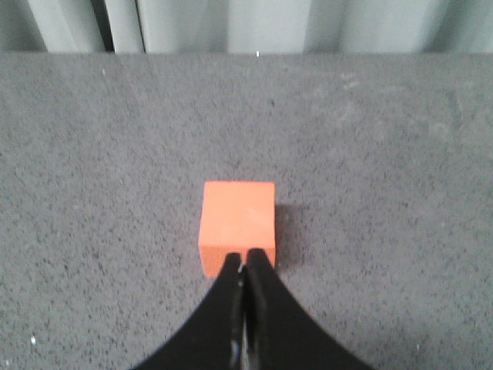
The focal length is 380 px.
L/R offset to the orange cube located at <236, 223> from the tips? [millimeters] A rough figure will do. Say it as you would aloud. left: ten millimetres
Tell me how much farther the gripper must advance to line up with the orange cube located at <236, 223>. [millimeters] A rough figure will do. Say it as you would aloud. one hundred sixty-five millimetres
